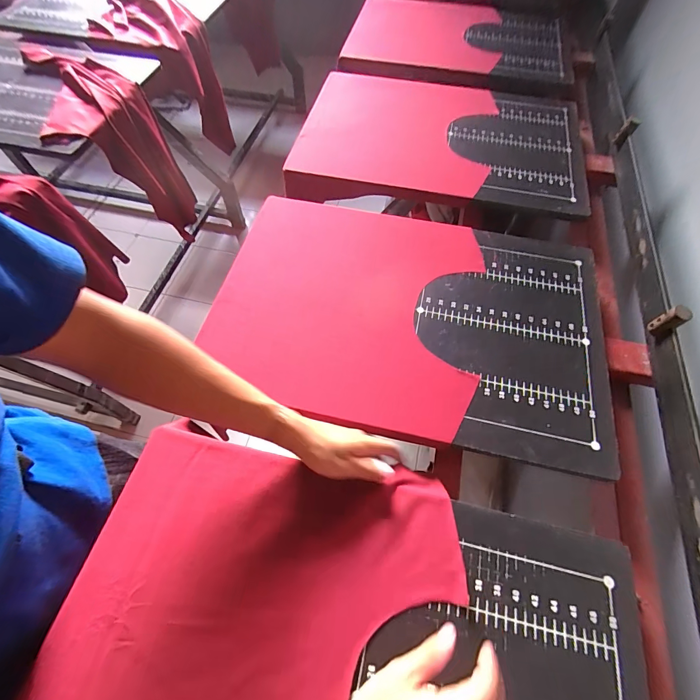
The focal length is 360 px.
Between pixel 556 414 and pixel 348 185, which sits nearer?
pixel 556 414

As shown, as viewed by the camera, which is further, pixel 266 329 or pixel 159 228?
pixel 159 228

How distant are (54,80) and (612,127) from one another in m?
1.39

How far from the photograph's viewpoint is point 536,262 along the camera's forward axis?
0.62 meters

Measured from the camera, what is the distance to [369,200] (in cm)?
75.9

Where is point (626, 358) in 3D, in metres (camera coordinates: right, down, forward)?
(0.422, 0.013, 0.551)

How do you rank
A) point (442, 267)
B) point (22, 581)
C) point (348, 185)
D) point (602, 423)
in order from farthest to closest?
1. point (348, 185)
2. point (442, 267)
3. point (602, 423)
4. point (22, 581)

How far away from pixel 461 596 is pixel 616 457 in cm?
26.2

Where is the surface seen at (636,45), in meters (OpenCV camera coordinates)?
(0.773, -0.823, 0.974)

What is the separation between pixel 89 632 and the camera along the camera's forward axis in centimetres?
37.2

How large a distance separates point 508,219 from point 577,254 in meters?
0.17

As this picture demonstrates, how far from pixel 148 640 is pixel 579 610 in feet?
1.49

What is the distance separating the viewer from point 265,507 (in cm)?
43.1

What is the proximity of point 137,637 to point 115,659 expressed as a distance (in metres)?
0.02

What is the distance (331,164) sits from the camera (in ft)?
2.79

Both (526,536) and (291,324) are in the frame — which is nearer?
(526,536)

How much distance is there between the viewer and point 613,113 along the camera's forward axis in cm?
82.1

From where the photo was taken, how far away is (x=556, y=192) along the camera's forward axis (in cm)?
71.5

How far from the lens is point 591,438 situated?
472 mm

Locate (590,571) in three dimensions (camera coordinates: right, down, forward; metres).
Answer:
(0.270, 0.249, 0.404)

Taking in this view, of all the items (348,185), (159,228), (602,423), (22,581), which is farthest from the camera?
(159,228)

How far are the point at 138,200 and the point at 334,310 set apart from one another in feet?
7.02

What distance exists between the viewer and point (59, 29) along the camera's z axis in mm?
1180
